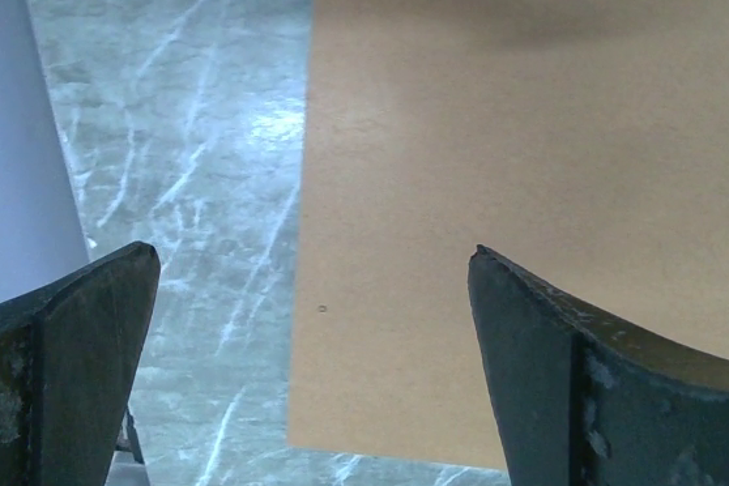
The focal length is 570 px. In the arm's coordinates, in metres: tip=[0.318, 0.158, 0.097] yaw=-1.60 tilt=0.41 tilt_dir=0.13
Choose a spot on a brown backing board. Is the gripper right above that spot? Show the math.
Brown backing board: at (597, 92)
Spot straight below the gripper: (334, 132)
Error right in the picture ≈ 0.099 m
Error up in the picture ≈ 0.020 m
Picture right, in the arm's axes = (cos(yaw), sin(yaw)) = (cos(-1.60), sin(-1.60)) = (-0.029, -1.000)
Picture up, in the arm's axes = (-sin(yaw), cos(yaw)) = (1.000, -0.029)
Move = error right × picture right + error up × picture up = 0.099 × (-0.029, -1.000) + 0.020 × (1.000, -0.029) = (0.017, -0.100) m
New position = tip + move = (0.318, 0.158) + (0.017, -0.100) = (0.335, 0.058) m
Distance to move = √(0.017² + (-0.100)²) = 0.101 m
Lined up (within 0.02 m)? 0.101 ≥ 0.02, so no
